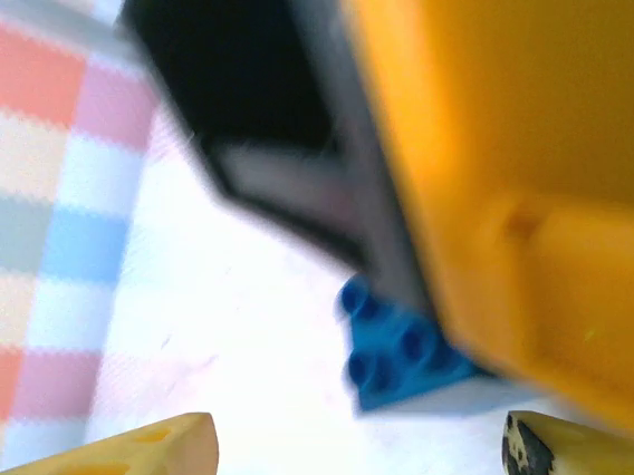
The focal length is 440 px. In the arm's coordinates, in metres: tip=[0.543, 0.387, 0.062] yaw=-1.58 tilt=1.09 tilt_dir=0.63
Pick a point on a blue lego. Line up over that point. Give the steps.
Blue lego: pixel (400, 359)
Where the gripper would land: (472, 430)
Error right in the image ~ 0.014 m (measured parallel to the ground, though from here the point appears left of the landing spot)
Error up in the image ~ 0.014 m
Image right, in the arm's axes = (cos(yaw), sin(yaw)) = (cos(-1.58), sin(-1.58)) = (-0.009, -1.000)
Image up, in the arm's axes = (-sin(yaw), cos(yaw)) = (1.000, -0.009)
Move = error right * image right + error up * image up = 0.014 * (-0.009, -1.000) + 0.014 * (1.000, -0.009) = (0.014, -0.014) m
New position = tip + move = (0.543, 0.387) + (0.014, -0.014) = (0.557, 0.373) m
Distance to move = sqrt(0.014**2 + (-0.014)**2) = 0.01980 m
Already lined up (within 0.02 m)? 0.01980 < 0.02, so yes
